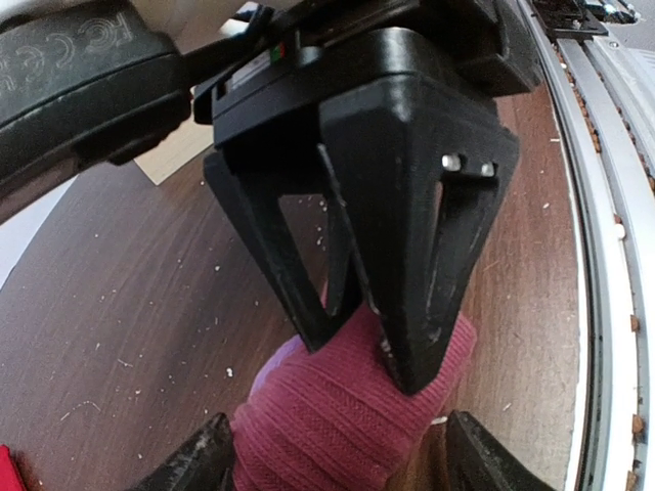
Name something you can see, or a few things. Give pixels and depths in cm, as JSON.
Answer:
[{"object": "magenta sock", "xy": [348, 409], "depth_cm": 8.7}, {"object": "metal rail", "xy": [603, 204], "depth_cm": 14.0}]

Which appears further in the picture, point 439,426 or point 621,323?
point 621,323

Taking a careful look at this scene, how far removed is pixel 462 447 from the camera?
2.82 inches

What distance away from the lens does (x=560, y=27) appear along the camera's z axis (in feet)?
0.794

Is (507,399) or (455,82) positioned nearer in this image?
(455,82)

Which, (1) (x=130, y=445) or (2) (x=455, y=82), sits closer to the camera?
(2) (x=455, y=82)

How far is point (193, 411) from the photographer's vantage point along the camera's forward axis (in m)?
0.152

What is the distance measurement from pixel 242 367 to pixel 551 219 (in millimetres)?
170

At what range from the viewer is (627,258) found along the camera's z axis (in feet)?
0.407

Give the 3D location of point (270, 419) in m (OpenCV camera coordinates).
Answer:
(-0.019, 0.047, 0.090)

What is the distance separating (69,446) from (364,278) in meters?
0.243

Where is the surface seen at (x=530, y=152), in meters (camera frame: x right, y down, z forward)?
(0.115, -0.061, 0.177)

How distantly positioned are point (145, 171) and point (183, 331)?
0.652ft

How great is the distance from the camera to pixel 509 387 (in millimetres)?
114

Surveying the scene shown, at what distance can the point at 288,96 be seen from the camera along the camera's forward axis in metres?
0.067

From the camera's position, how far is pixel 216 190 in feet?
0.338

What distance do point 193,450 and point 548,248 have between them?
158 mm

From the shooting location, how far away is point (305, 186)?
0.112 m
